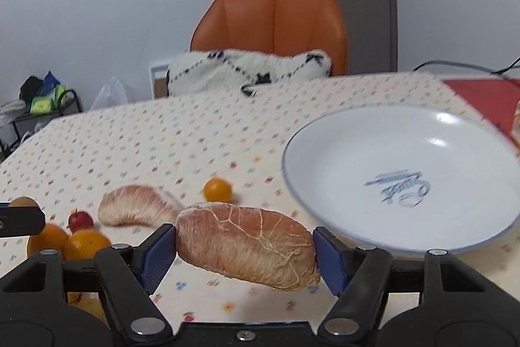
> What's the real length of the peeled pink pomelo segment at (x=249, y=244), longest dimension? Roughly is fine.
2 inches.
> How wide is the peeled pink pomelo segment at (x=249, y=244), for grasping purposes? Roughly is fine.
1 inch.
> For the small red fruit at (x=80, y=220) and the peeled pink pomelo segment at (x=249, y=244), whose distance to the camera is larger?
The small red fruit.
> What distance is the plate at (x=396, y=178) from the camera at? Roughly is fine.
11 inches.
